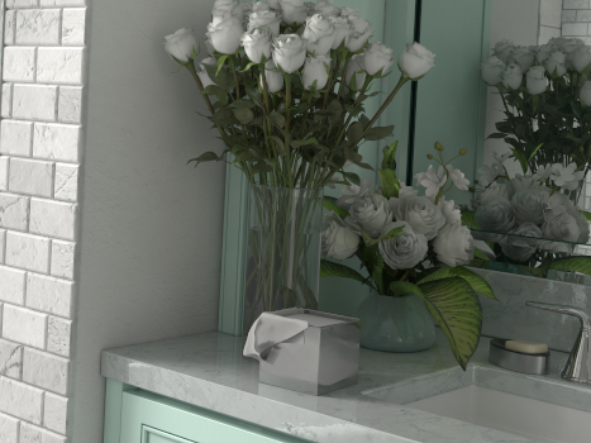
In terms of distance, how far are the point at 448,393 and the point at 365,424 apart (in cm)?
42

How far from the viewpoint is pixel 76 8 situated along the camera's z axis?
1884mm

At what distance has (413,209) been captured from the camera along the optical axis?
209cm

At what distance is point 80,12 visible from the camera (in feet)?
6.15

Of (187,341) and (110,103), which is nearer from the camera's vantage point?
(110,103)

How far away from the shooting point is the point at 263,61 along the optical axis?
1.78 metres

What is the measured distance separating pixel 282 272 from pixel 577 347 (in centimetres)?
52

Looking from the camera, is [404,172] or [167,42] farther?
[404,172]

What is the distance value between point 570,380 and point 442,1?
836 mm

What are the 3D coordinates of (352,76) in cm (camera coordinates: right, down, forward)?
(10, -25, 191)

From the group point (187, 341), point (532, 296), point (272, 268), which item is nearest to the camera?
point (272, 268)

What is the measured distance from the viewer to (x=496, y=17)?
7.42 feet

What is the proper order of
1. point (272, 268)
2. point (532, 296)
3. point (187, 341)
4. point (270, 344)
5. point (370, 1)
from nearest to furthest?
point (270, 344) → point (272, 268) → point (187, 341) → point (532, 296) → point (370, 1)

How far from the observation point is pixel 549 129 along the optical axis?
220 cm

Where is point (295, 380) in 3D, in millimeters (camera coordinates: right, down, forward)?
(-1, 247, 1785)

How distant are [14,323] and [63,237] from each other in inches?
8.5

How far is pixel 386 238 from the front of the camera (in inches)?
79.7

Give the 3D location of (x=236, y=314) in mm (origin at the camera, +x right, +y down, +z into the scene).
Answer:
(-115, 177, 2166)

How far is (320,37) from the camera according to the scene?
180 cm

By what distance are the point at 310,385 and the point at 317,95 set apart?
46cm

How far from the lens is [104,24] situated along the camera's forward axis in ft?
6.23

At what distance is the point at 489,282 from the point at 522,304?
0.08 meters
